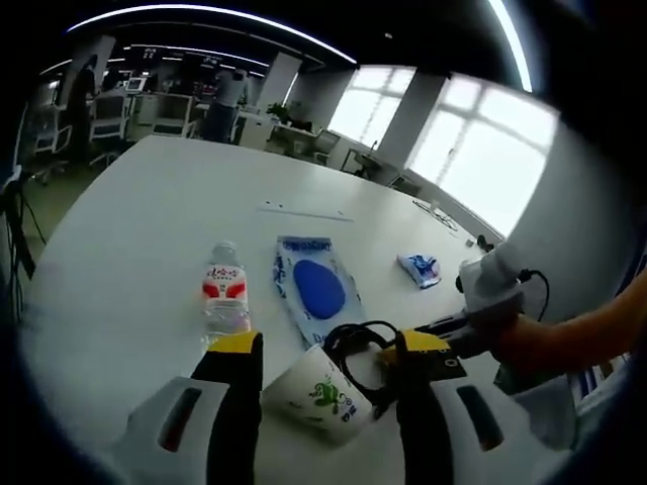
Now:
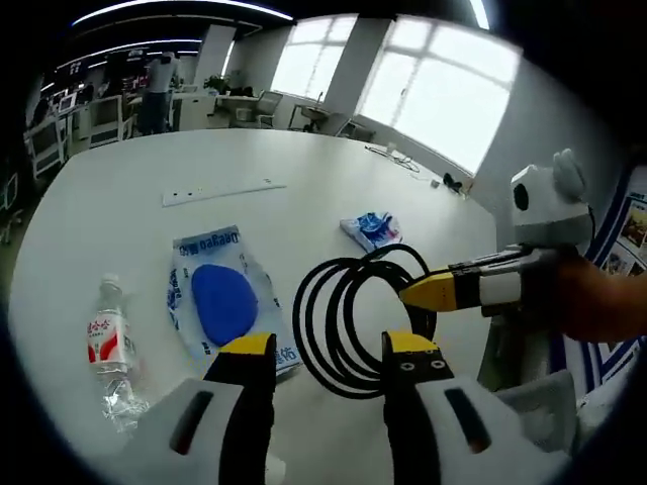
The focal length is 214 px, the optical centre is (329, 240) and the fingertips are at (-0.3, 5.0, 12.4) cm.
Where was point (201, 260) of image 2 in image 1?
[301, 256]
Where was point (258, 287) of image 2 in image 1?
[345, 284]
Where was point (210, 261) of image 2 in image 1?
[309, 258]
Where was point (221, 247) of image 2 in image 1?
[317, 250]
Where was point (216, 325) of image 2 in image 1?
[314, 303]
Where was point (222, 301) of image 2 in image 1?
[320, 287]
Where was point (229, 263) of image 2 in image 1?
[324, 263]
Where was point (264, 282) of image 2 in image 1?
[349, 282]
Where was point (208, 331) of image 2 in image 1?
[307, 305]
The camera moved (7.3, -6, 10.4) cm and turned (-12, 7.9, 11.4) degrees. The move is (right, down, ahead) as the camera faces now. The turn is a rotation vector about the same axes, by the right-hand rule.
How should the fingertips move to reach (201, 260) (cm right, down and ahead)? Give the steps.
Same point in image 1: (301, 256)
Lens distortion: too large to triangulate
Estimated depth ≈ 24.8 cm
Right of the camera ≈ -17.0 cm
Down from the camera ≈ 2.7 cm
Offset = (right, down, depth) - fingertips = (-17.0, 2.7, 24.8) - (-0.3, 5.0, 12.4) = (-16.7, -2.3, 12.4) cm
Would closing now pinch that exact spot? no
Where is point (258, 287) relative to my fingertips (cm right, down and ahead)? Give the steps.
Same point in image 1: (345, 284)
Lens distortion: too large to triangulate
Estimated depth ≈ 25.0 cm
Right of the camera ≈ -8.8 cm
Down from the camera ≈ 5.9 cm
Offset = (right, down, depth) - fingertips = (-8.8, 5.9, 25.0) - (-0.3, 5.0, 12.4) = (-8.5, 0.9, 12.6) cm
Would closing now pinch that exact spot? no
